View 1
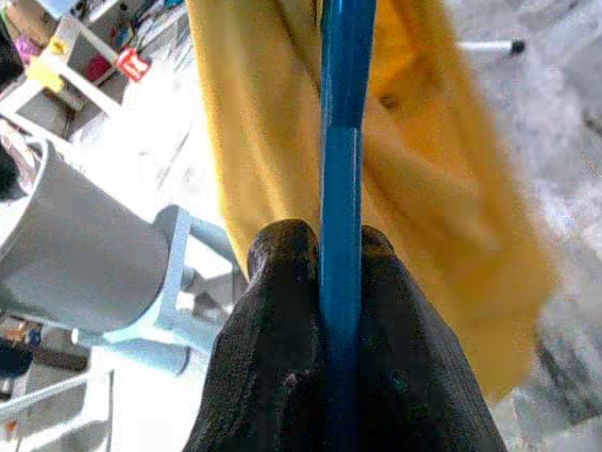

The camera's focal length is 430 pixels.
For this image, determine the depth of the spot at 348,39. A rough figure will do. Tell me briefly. Roughly 7 cm from the viewpoint.
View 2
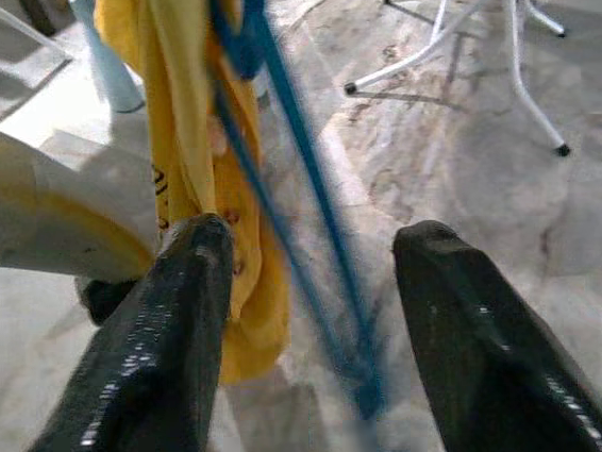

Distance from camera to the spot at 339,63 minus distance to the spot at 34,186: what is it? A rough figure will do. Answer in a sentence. I'd say 95 cm.
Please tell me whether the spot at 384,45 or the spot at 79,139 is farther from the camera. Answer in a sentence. I think the spot at 384,45.
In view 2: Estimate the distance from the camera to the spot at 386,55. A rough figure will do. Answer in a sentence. The spot at 386,55 sits about 129 cm away.
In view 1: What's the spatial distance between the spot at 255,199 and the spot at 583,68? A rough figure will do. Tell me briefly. About 104 cm apart.
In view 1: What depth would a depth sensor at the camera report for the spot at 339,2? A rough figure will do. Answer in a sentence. I'd say 7 cm.
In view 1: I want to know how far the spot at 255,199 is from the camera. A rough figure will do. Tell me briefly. 11 cm.
